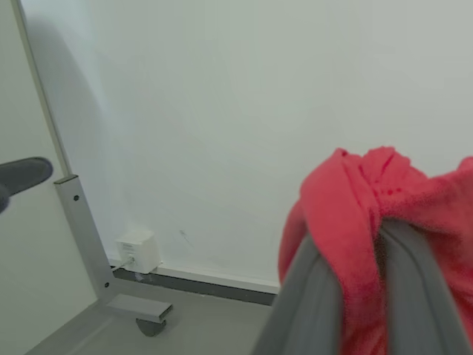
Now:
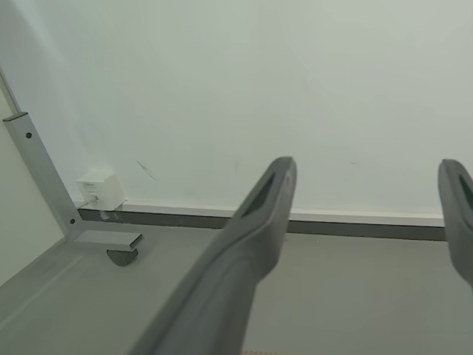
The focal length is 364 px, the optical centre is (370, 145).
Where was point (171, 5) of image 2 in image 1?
[223, 81]
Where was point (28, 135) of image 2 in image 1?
[75, 198]
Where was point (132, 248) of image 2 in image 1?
[161, 319]
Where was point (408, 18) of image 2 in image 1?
[459, 104]
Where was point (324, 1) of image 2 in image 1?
[373, 84]
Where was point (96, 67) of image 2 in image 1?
[147, 133]
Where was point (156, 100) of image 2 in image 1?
[200, 169]
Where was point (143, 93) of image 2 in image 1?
[189, 162]
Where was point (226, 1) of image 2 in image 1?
[275, 80]
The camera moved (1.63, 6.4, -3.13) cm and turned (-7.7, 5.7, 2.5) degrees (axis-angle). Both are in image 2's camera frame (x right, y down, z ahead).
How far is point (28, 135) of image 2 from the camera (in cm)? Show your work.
Match in image 1: (75, 198)
Lens distortion: too large to triangulate
Estimated depth ≈ 74.1 cm
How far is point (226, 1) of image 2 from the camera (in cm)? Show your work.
Match in image 1: (275, 80)
Lens distortion: small
With the camera's turn undone = (275, 80) rotated by (7.7, -5.7, -2.5) degrees = (227, 30)
Disparity in y = 30 − 1 = 29 px
Pixels from centre = 30 − 145 = -115 px
Depth = (focal length × move down − pixels from centre × move ahead) / disparity = (364 × 6.4 − (-115) × (-3.13)) / 29 = (2329.6 − 359.95) / 29 = 1969.65 / 29 = 67.9 cm
